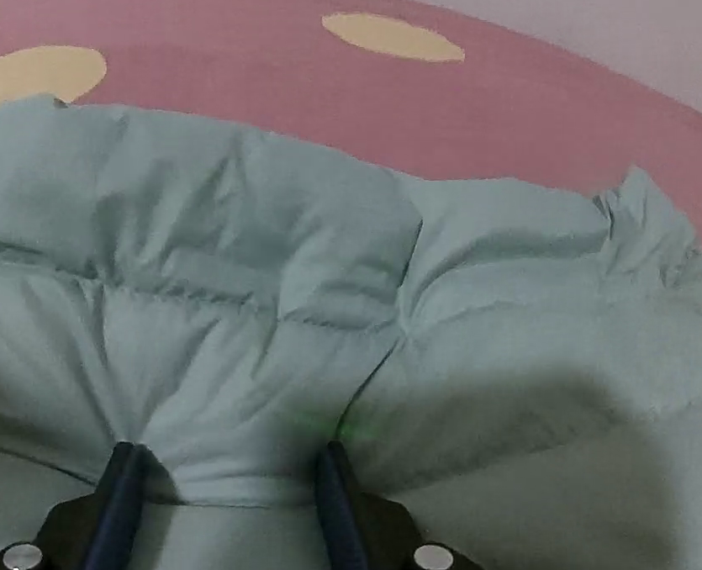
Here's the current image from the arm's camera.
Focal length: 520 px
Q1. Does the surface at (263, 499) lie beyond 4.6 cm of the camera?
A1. yes

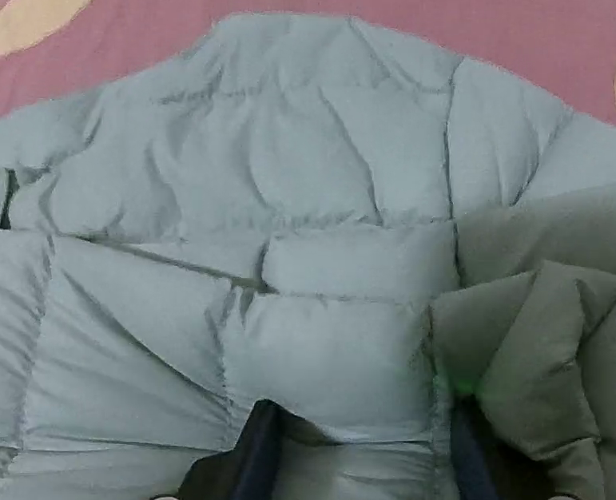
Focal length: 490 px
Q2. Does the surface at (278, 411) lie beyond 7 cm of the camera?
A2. yes

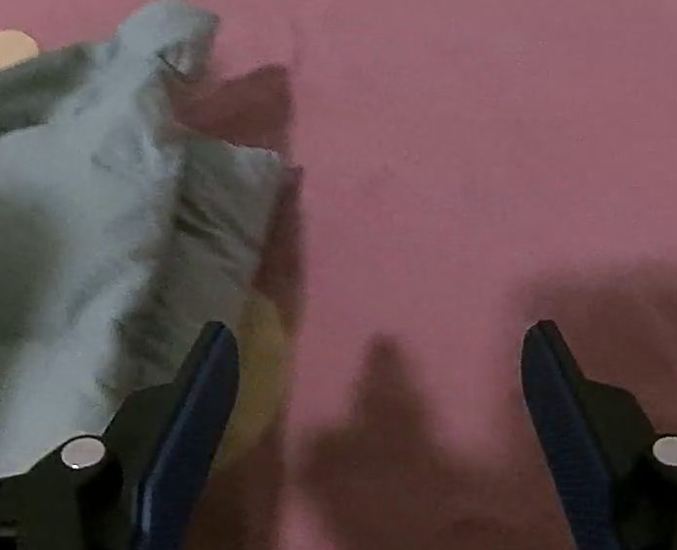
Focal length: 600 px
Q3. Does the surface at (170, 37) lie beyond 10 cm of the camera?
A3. yes

